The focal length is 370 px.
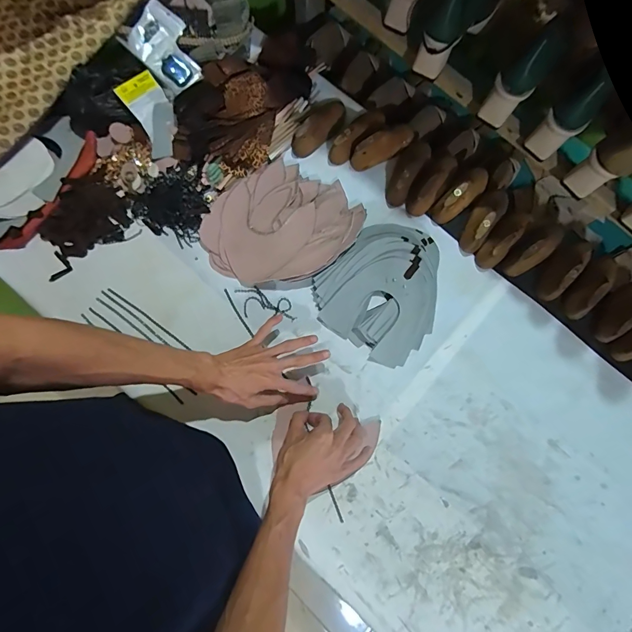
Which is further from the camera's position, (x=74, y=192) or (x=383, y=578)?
(x=74, y=192)

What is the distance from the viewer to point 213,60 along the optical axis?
2.230 feet

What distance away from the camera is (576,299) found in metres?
0.637

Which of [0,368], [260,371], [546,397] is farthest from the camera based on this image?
[546,397]

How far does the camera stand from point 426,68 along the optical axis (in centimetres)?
61.3

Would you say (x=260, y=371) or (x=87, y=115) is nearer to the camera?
(x=260, y=371)

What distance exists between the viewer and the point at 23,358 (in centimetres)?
32.0

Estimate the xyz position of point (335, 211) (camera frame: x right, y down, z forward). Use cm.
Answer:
(3.6, -18.9, 67.8)

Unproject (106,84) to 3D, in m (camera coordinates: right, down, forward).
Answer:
(-0.368, -0.407, 0.656)

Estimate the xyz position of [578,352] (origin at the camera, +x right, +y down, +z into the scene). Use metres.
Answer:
(0.457, 0.064, 0.649)

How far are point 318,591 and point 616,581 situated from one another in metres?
0.993

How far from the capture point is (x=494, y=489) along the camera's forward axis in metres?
0.598

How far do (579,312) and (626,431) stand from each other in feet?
0.693

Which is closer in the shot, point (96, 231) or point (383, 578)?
point (383, 578)

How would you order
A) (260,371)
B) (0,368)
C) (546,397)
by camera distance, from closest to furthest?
(0,368) < (260,371) < (546,397)

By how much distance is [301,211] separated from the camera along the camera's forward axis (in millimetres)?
658

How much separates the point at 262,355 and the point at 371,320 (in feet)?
0.625

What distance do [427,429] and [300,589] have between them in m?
1.024

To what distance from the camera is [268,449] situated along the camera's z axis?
59.8cm

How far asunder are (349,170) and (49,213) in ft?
1.803

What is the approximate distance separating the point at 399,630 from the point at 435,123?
0.921 metres

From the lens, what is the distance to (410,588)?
56.4cm

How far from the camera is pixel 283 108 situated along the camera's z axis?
702 millimetres
